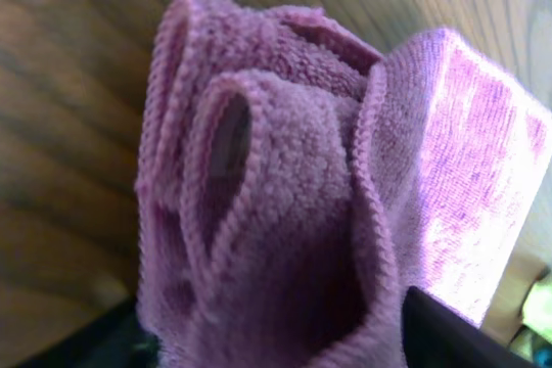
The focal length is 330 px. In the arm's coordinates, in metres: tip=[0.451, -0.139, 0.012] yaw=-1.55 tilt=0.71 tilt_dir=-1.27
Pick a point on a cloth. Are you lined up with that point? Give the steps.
Cloth: pixel (382, 151)
Going straight down, the gripper lands at: (276, 302)
Gap right in the image ≈ 0.026 m
Gap up in the image ≈ 0.042 m
Image right, in the arm's axes = (cos(yaw), sin(yaw)) = (cos(-1.55), sin(-1.55)) = (0.021, -1.000)
Image up, in the arm's axes = (-sin(yaw), cos(yaw)) = (1.000, 0.021)
Move = gap right × image right + gap up × image up = 0.026 × (0.021, -1.000) + 0.042 × (1.000, 0.021) = (0.043, -0.025) m
Target = tip + move = (0.451, -0.139) + (0.043, -0.025) = (0.494, -0.164) m
Distance to move = √(0.043² + (-0.025)²) = 0.050 m
Lined up (within 0.02 m)? 0.050 ≥ 0.02, so no
